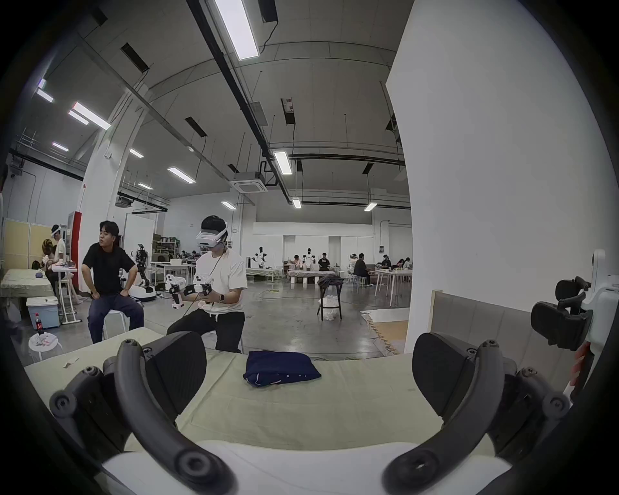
Question: What depth does the camera see the spot at [321, 130] at (meters)? Tell me briefly.
Answer: About 5.40 m from the camera.

Question: How far does the spot at [338, 171] sit from the spot at [259, 255] (meters)? Tell me briefly.
Answer: Close to 5.65 m.

Question: Is the green-covered table at pixel [335, 401] farther from the camera than the spot at [220, 377], or is it the other way around? Answer in a sentence.
Answer: The spot at [220, 377] is farther.

Question: What's the camera's distance to the spot at [440, 243] (meters)? Tell me briefly.
Answer: Maybe 1.01 m.

Question: Report the depth difference of the spot at [338, 171] with respect to the spot at [378, 129]. In meters, please. Tell me briefly.
Answer: Around 3.37 m deeper.

Question: What is the distance between the camera and the spot at [223, 275] (meters)? Tell me briefly.
Answer: Maybe 1.23 m.

Question: What is the distance between the camera and the spot at [259, 255] (meters)? Tell me briefly.
Answer: 8.78 m or so.

